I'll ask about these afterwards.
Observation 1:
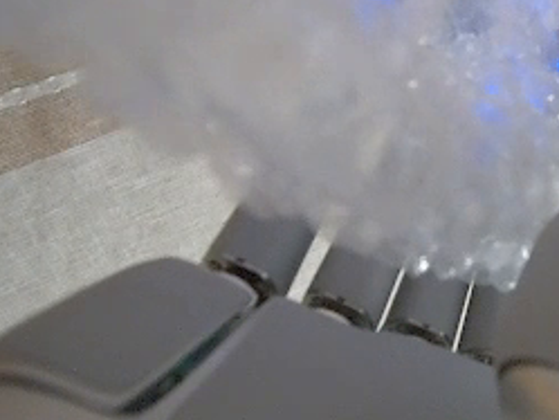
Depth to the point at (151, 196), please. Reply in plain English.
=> Looking through the camera, the point at (151, 196) is about 23.2 inches away.
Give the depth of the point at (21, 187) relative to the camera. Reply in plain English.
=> The point at (21, 187) lies at roughly 22.5 inches from the camera.
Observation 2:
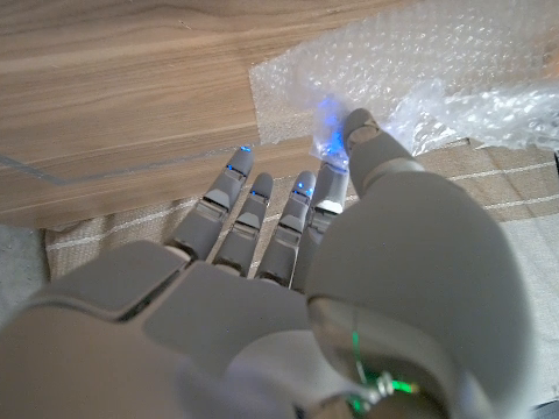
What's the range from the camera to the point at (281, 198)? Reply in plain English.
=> Looking through the camera, the point at (281, 198) is about 31.0 inches away.
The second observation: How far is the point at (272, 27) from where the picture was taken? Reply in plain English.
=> In camera coordinates, the point at (272, 27) has a depth of 10.7 inches.
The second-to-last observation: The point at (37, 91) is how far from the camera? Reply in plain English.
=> Along the camera's viewing axis, the point at (37, 91) is 21.0 inches out.
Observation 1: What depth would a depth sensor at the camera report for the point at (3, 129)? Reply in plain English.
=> In camera coordinates, the point at (3, 129) has a depth of 21.5 inches.
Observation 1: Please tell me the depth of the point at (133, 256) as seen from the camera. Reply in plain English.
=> The photo places the point at (133, 256) at a depth of 24.3 inches.
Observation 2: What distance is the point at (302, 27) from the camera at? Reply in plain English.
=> The point at (302, 27) appears at a camera distance of 11.0 inches.
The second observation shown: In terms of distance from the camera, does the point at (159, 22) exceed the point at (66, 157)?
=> No.
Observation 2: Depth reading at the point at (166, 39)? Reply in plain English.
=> The distance between the lens and the point at (166, 39) is 10.2 inches.
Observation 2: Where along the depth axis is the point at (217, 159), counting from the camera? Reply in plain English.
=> By my estimate, the point at (217, 159) is 21.6 inches from the camera.
